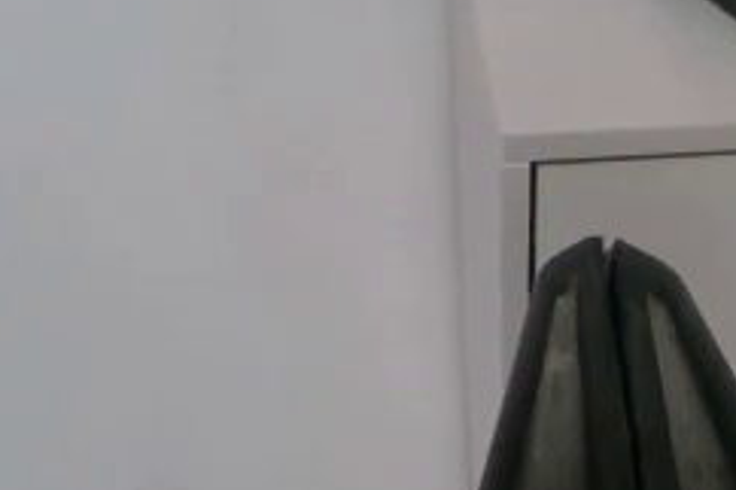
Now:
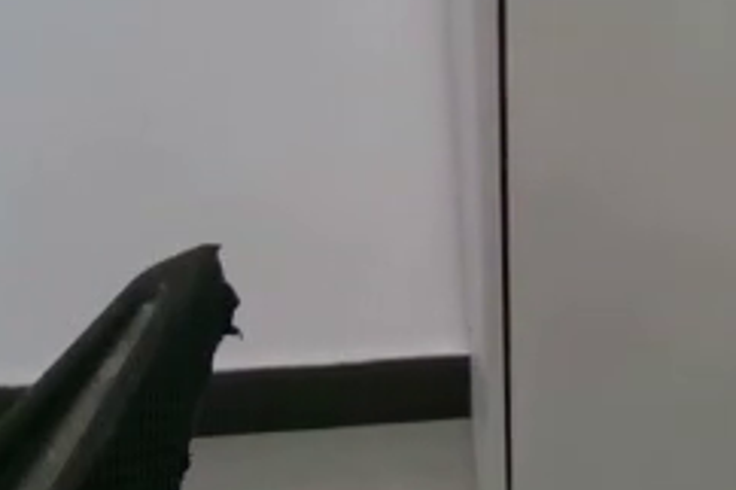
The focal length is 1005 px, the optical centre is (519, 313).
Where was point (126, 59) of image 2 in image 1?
[178, 449]
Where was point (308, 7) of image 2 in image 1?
[339, 410]
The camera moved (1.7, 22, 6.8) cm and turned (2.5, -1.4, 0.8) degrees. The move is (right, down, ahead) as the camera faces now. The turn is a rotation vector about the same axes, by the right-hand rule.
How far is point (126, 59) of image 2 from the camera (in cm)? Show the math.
In image 1: (178, 449)
Lens distortion: small
Corrected for the turn = (178, 449) rotated by (-2.5, 1.4, -0.8) degrees = (205, 497)
Disparity in y = 497 - 59 = 438 px
Pixels from centre = 497 - 313 = 184 px
Depth = (focal length * move down - pixels from centre * move ahead) / disparity = (1005 * 22 - 184 * 6.8) / 438 = (22110 - 1251.2) / 438 = 20858.8 / 438 = 47.6 cm
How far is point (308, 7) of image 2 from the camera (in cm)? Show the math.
In image 1: (339, 410)
Lens distortion: small
Corrected for the turn = (339, 410) rotated by (-2.5, 1.4, -0.8) degrees = (365, 456)
Disparity in y = 456 - 7 = 449 px
Pixels from centre = 456 - 313 = 143 px
Depth = (focal length * move down - pixels from centre * move ahead) / disparity = (1005 * 22 - 143 * 6.8) / 449 = (22110 - 972.4) / 449 = 21137.6 / 449 = 47.1 cm
